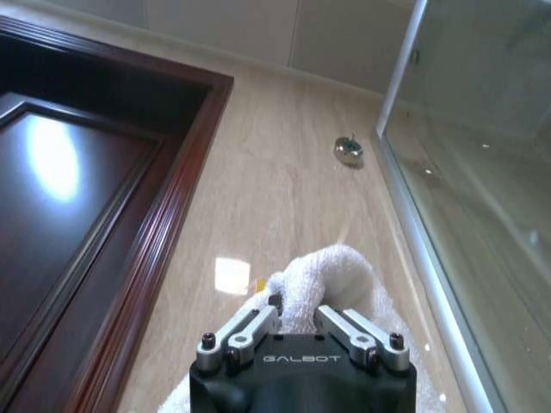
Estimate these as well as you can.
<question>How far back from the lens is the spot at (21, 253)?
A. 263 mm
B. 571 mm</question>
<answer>B.</answer>
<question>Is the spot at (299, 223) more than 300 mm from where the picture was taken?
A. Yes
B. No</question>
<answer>A.</answer>
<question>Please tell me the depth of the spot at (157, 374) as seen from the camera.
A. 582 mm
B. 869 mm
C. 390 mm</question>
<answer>C.</answer>
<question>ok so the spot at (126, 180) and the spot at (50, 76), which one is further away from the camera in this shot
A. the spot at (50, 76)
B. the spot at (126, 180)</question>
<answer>A.</answer>
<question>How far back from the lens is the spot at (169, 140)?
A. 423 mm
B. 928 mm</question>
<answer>B.</answer>
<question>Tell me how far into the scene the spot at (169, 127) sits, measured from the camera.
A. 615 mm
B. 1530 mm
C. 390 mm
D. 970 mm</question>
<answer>D.</answer>
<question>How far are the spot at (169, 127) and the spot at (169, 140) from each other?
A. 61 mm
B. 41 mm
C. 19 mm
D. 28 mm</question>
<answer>A.</answer>
